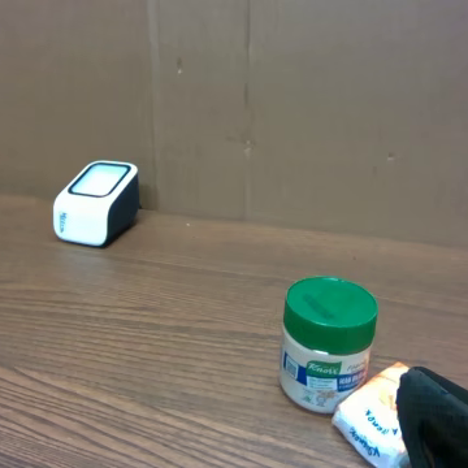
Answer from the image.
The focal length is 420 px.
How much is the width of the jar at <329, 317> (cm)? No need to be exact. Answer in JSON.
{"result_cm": 6}
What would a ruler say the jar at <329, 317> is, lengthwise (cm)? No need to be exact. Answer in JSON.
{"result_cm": 10}
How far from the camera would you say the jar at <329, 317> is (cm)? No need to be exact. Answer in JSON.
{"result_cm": 29}
